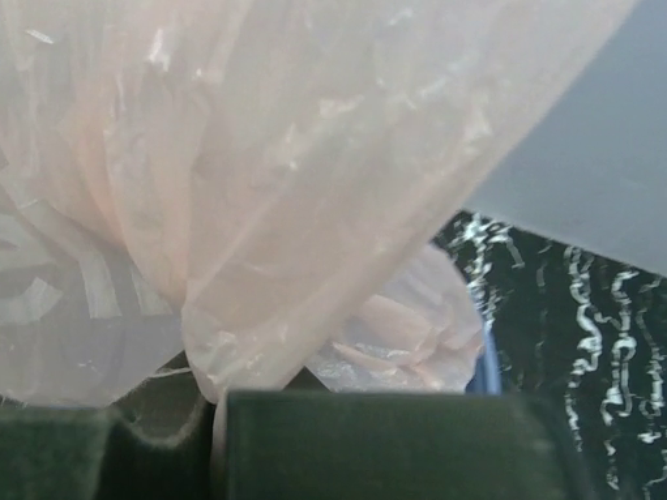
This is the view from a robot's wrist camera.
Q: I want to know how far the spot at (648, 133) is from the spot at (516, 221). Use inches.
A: Close to 7.2 in.
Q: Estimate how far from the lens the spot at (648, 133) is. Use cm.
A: The depth is 64.7 cm.
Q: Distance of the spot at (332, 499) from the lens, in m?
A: The spot at (332, 499) sits about 0.031 m away.
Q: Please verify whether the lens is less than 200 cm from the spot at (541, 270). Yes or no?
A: yes
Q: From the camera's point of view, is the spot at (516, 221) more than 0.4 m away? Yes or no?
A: yes
